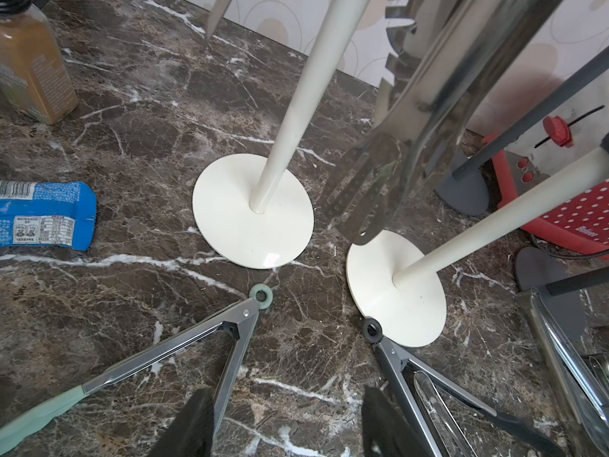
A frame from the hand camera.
Would 70 millimetres of travel straight ahead put the fingertips short of the blue packet? True or false?
true
Is the straight-line distance between the gripper's fingertips and the spice bottle at most 200 millimetres? True or false?
false
In this wrist camera shot, should the blue packet be moved to the right or to the left to line up with the gripper?
right
